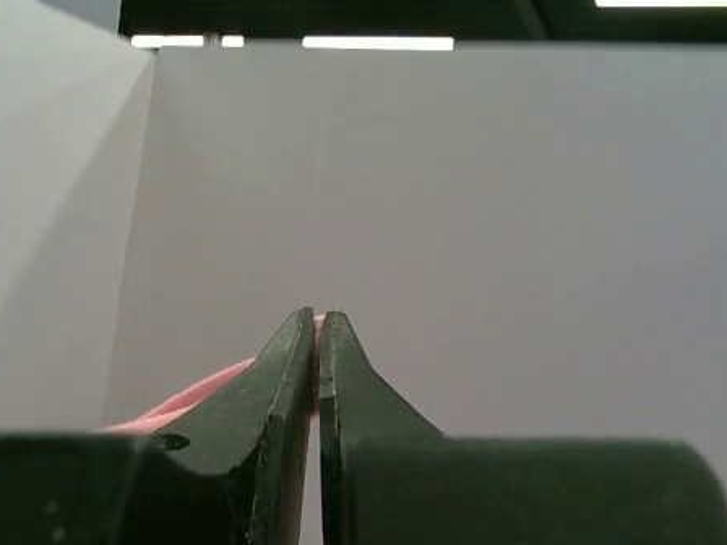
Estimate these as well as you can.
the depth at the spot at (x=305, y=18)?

146.7 inches.

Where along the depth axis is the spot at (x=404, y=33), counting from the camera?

140.5 inches.

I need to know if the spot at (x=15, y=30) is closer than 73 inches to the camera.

Yes.

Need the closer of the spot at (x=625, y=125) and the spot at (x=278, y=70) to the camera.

The spot at (x=625, y=125).

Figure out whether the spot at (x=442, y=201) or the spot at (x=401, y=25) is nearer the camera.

The spot at (x=442, y=201).

